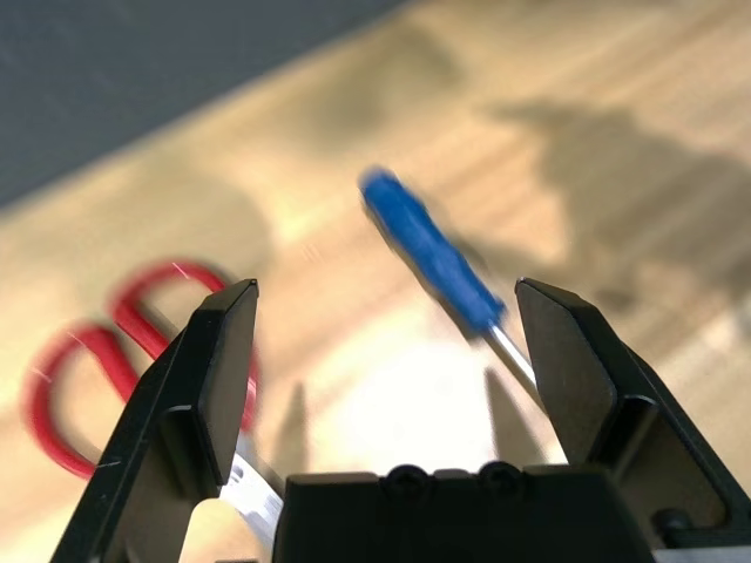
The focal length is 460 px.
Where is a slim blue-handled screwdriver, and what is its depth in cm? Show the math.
Position in the image: (403, 216)
Edges: (438, 293), (469, 267)
Size in the image = √((469 − 438)² + (293 − 267)²) = 40 px
Real size ≈ 1.6 cm
Depth = focal length × real size / size in the image = 460 × 1.6 / 40 = 18.4 cm
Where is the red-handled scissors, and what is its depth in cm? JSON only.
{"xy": [92, 337], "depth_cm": 19.5}
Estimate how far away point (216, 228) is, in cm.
21.8
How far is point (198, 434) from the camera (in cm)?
8.3
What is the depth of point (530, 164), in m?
0.220
